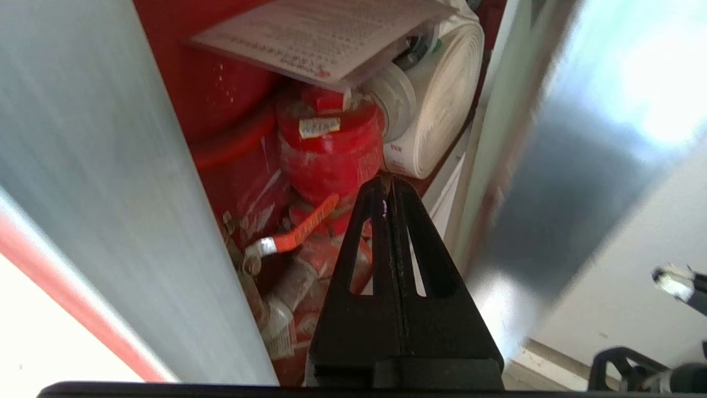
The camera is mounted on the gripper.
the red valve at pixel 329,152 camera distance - 322 mm
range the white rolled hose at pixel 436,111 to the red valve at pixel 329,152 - 253 mm
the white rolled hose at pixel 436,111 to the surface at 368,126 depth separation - 185 mm
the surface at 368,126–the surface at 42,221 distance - 274 mm
